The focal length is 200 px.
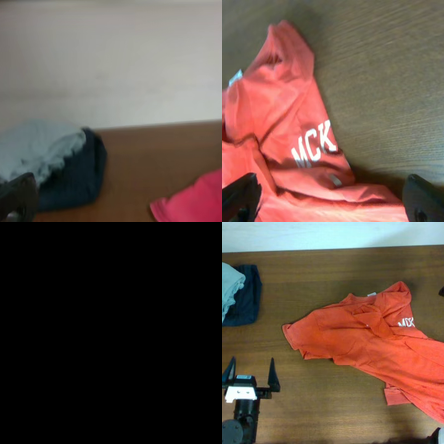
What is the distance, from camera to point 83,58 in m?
0.579

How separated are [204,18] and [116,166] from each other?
1.508 feet

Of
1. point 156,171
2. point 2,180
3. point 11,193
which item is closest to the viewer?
point 11,193

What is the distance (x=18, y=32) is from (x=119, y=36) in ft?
0.881

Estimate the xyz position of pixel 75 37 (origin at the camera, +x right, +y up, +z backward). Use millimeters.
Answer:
(-95, 201, -560)

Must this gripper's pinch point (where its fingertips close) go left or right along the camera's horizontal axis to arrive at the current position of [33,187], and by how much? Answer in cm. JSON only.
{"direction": "left", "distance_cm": 4.6}

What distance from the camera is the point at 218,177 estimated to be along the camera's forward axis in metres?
0.355

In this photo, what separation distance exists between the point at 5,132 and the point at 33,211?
0.420m

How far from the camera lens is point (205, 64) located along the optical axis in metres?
0.569

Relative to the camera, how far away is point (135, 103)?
0.620 meters

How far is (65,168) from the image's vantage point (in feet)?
1.308

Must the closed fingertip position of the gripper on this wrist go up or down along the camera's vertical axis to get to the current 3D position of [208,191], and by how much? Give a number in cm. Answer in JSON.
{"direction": "down", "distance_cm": 10.7}

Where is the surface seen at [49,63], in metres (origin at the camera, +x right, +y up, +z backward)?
(-0.170, 0.134, -0.588)

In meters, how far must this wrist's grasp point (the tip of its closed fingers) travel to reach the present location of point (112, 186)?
0.327

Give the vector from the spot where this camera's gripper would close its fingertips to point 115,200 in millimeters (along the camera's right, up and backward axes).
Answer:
(-2, -129, -269)

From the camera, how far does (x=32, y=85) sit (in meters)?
0.611

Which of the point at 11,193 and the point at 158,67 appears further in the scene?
the point at 158,67

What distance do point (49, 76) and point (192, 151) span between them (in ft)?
1.465

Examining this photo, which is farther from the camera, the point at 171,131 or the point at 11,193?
the point at 171,131

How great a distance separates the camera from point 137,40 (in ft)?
1.822

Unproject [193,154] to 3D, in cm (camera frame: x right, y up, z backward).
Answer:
(20.1, -10.6, -46.7)

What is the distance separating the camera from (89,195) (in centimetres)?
34.7

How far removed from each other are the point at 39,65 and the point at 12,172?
34.1 cm

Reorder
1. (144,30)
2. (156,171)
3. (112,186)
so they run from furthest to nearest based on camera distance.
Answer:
(144,30) → (156,171) → (112,186)

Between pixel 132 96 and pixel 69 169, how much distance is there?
0.996 feet

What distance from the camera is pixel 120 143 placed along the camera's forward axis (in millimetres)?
559

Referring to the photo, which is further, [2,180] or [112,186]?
[112,186]
